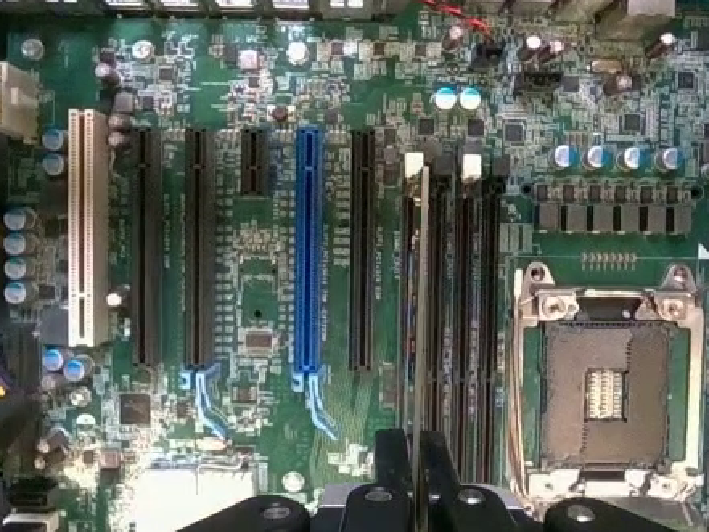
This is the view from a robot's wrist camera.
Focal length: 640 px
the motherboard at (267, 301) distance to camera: 9.6 in.
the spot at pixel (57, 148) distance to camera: 9.2 in.
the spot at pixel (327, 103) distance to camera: 9.5 in.
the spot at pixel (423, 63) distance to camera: 9.4 in.
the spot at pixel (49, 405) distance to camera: 9.7 in.
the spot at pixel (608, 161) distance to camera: 9.2 in.
